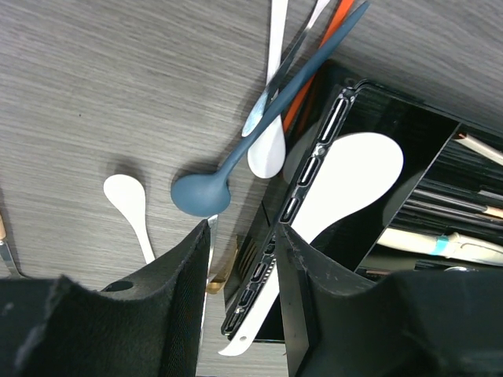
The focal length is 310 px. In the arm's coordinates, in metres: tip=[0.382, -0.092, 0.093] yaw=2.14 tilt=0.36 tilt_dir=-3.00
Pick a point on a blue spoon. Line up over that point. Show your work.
Blue spoon: at (201, 195)
Spot straight below the gripper: (230, 165)
Gap right in the image ≈ -0.021 m
Gap up in the image ≈ -0.021 m
Image right, in the arm's axes = (cos(yaw), sin(yaw)) = (cos(2.14), sin(2.14)) = (-0.539, 0.842)
Image up, in the arm's axes = (-sin(yaw), cos(yaw)) = (-0.842, -0.539)
Move = gap right × image right + gap up × image up = -0.021 × (-0.539, 0.842) + (-0.021) × (-0.842, -0.539) = (0.029, -0.006) m
Goal = tip + move = (0.382, -0.092) + (0.029, -0.006) = (0.411, -0.098) m
Distance to move = √(0.029² + (-0.006)²) = 0.030 m
Lined up already (within 0.02 m)? 0.030 ≥ 0.02, so no
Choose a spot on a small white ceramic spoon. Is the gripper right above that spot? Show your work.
Small white ceramic spoon: at (124, 192)
Spot straight below the gripper: (230, 165)
Gap right in the image ≈ -0.071 m
Gap up in the image ≈ -0.015 m
Image right, in the arm's axes = (cos(yaw), sin(yaw)) = (cos(2.14), sin(2.14)) = (-0.539, 0.842)
Image up, in the arm's axes = (-sin(yaw), cos(yaw)) = (-0.842, -0.539)
Move = gap right × image right + gap up × image up = -0.071 × (-0.539, 0.842) + (-0.015) × (-0.842, -0.539) = (0.051, -0.052) m
Goal = tip + move = (0.382, -0.092) + (0.051, -0.052) = (0.433, -0.144) m
Distance to move = √(0.051² + (-0.052)²) = 0.073 m
Lined up (within 0.02 m)? 0.073 ≥ 0.02, so no
